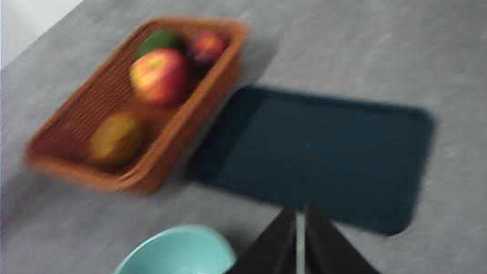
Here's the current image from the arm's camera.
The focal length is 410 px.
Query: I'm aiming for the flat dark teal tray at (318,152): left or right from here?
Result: Looks like right.
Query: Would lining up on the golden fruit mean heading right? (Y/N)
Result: N
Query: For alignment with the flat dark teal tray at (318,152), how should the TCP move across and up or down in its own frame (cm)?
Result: You'd move 2.2 centimeters to the right and 13.3 centimeters down.
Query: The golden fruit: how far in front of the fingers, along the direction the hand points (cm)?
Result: The golden fruit: 34.3 centimeters.
